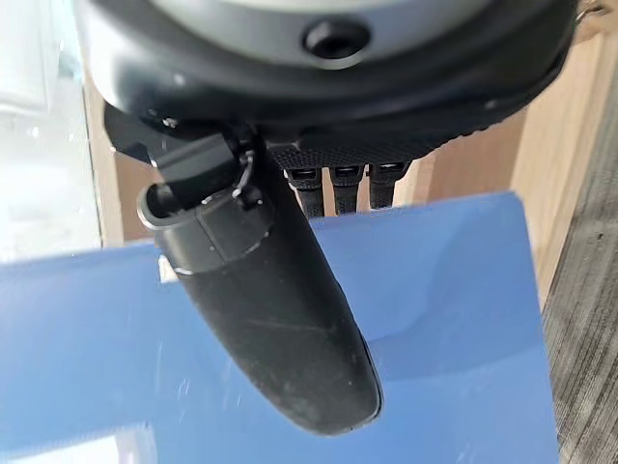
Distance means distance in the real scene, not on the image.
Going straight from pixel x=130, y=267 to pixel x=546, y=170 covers 69 cm.
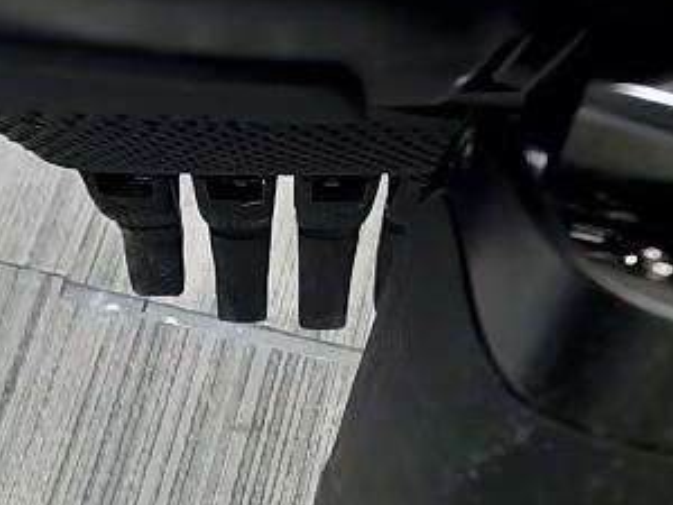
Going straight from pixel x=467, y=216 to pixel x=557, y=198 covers 1 cm.
